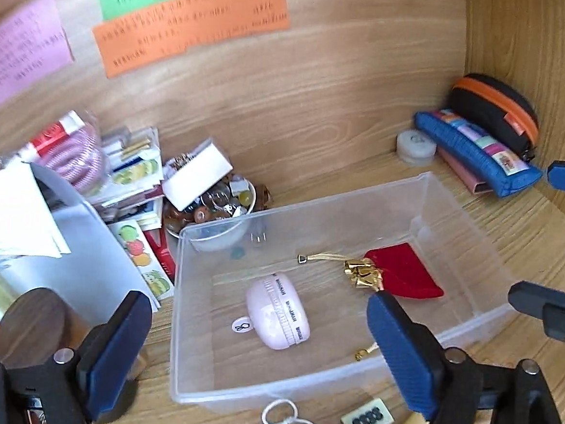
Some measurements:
Scanning the photo bottom row first and moving up, which gets encountered earlier, the red pouch or the tile at (x=367, y=418)?
The tile.

If you spun the picture half a turn, which of the red pouch or the tile at (x=367, y=418) would sit lower in the frame?
The red pouch.

In a camera frame with z pointing forward, is the z-offset from the red pouch to the tile at (x=367, y=418) positive or negative?
Negative.

